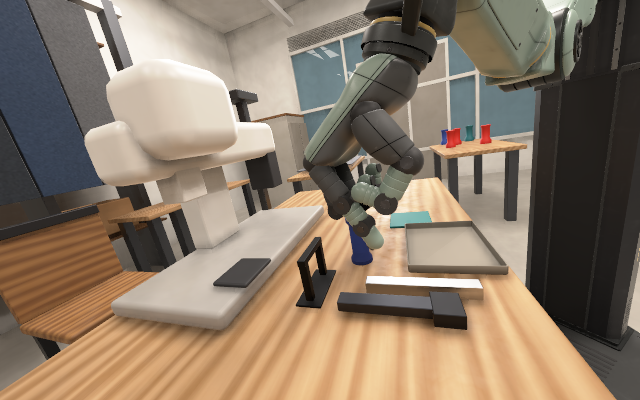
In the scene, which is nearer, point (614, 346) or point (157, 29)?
point (614, 346)

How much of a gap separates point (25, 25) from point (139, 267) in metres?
1.944

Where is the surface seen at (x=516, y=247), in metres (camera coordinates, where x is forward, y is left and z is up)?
(1.828, -1.569, -0.379)

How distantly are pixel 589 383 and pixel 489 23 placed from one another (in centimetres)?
43.6

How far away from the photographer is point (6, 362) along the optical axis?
1589mm

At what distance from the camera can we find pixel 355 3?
3983mm

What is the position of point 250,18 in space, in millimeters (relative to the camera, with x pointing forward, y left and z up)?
(4472, 1358, 3546)

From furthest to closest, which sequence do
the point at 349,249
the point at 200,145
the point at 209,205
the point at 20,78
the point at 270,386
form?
the point at 20,78 > the point at 209,205 > the point at 349,249 > the point at 200,145 > the point at 270,386

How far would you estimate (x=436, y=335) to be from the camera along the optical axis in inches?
14.96

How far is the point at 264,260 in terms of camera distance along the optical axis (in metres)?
0.620

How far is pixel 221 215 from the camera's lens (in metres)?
0.858

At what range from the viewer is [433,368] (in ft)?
1.084

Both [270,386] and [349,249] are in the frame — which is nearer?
[270,386]

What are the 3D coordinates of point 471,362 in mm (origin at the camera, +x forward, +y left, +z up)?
(329, -218, -234)

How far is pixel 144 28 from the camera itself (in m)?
3.274

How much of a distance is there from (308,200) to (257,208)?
342.9 cm

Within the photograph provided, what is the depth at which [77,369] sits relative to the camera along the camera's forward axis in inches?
17.55

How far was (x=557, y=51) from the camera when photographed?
0.334 metres

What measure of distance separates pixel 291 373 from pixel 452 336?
0.266 meters

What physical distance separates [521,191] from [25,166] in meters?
4.744

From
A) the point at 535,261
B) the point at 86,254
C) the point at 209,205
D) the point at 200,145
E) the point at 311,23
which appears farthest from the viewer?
the point at 311,23

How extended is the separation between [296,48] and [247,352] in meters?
5.221

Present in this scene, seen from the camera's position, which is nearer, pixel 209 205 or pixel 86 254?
pixel 209 205
